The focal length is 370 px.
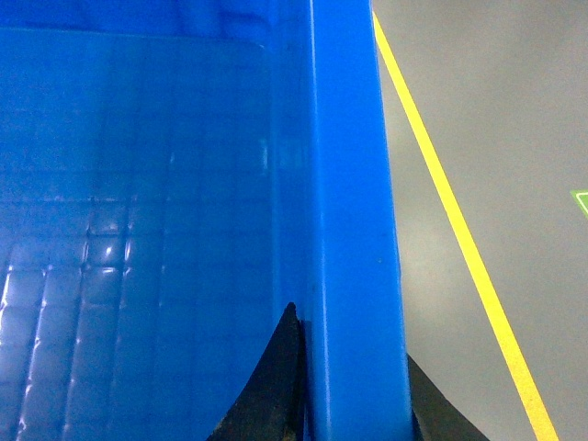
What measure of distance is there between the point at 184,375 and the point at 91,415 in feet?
0.166

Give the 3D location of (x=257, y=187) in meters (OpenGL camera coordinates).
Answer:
(-0.028, 0.026, -0.241)

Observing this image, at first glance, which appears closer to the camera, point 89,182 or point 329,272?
point 329,272

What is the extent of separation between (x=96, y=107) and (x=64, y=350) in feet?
0.507

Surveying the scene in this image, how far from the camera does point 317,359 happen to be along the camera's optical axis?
0.065 metres

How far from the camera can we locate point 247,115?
9.97 inches

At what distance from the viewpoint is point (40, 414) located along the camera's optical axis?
0.193 meters

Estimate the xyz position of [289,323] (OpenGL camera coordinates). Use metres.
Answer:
(-0.002, -0.020, -0.077)

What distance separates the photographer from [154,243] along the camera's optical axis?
8.80 inches

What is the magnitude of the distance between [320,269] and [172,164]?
199 mm

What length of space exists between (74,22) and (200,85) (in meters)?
0.103

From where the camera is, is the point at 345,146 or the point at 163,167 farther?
the point at 163,167

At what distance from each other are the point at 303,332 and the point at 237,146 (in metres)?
0.193

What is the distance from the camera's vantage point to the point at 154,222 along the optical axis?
0.227 metres

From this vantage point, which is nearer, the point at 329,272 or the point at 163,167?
the point at 329,272

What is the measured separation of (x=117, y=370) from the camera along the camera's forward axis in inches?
7.93

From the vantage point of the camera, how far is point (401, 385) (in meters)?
0.061

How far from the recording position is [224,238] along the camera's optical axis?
0.747ft

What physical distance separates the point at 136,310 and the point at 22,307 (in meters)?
0.063

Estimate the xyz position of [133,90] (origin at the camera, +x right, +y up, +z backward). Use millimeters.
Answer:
(-114, 94, -250)

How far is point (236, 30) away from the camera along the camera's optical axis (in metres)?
0.267
